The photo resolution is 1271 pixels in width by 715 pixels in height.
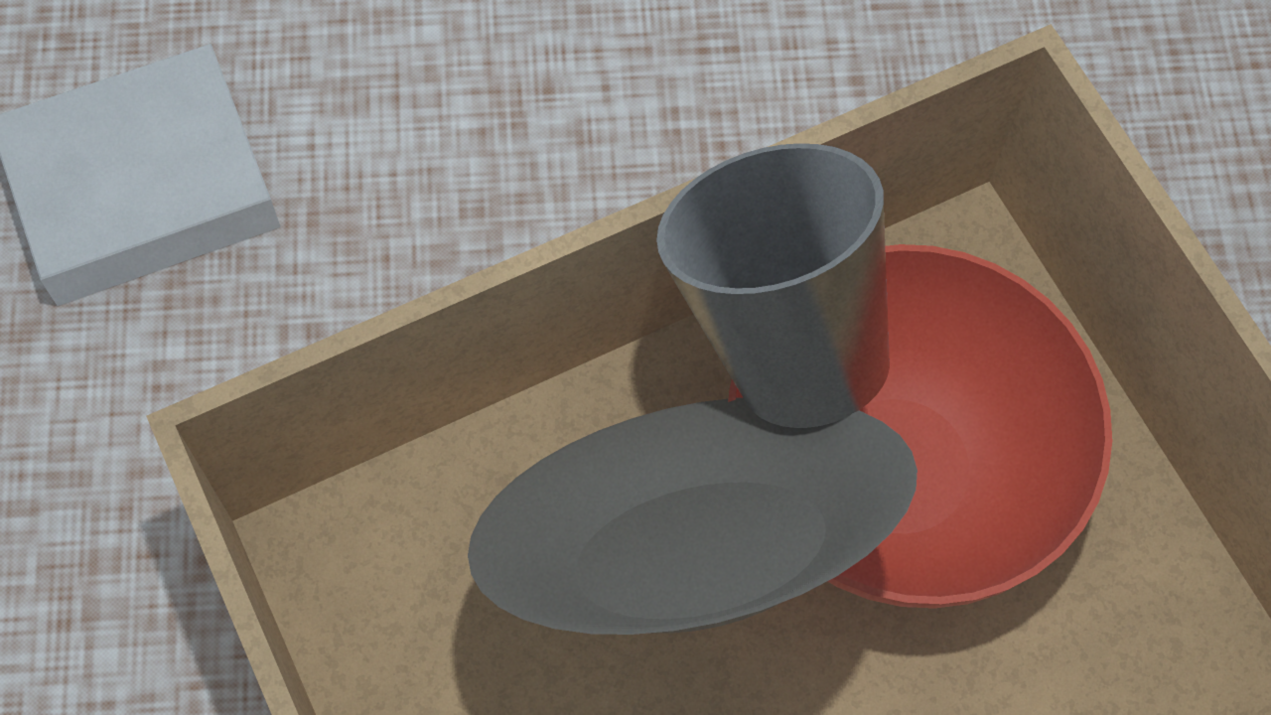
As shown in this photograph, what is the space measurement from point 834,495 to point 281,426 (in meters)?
0.22

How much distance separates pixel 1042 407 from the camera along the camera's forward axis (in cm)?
79.4

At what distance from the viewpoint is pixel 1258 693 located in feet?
2.54

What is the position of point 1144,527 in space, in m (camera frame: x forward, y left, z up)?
(0.801, -0.223, -0.075)

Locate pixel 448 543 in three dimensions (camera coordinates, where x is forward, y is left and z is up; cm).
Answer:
(79.3, 8.1, -8.1)

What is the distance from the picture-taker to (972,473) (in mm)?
805

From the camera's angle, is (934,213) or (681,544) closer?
(681,544)

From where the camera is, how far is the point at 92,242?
81.8 cm

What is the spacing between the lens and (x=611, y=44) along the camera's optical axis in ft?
2.94

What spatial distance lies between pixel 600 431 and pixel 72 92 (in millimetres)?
305

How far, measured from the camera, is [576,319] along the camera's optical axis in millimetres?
779

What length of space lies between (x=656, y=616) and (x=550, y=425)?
181mm

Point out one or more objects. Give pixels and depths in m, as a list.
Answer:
- box [133,175]: 0.831 m
- plate [689,519]: 0.710 m

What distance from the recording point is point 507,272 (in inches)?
28.15

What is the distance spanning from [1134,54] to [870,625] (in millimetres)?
323

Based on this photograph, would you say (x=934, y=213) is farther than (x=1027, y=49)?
Yes

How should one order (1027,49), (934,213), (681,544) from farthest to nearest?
1. (934,213)
2. (1027,49)
3. (681,544)

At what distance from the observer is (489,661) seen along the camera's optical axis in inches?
30.44
